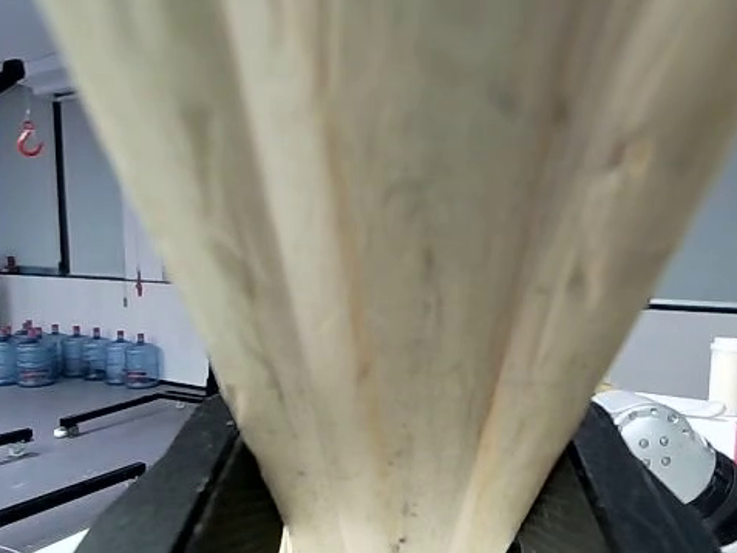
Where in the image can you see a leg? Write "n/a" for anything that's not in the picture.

<396, 249>

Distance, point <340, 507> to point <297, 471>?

0.4 in

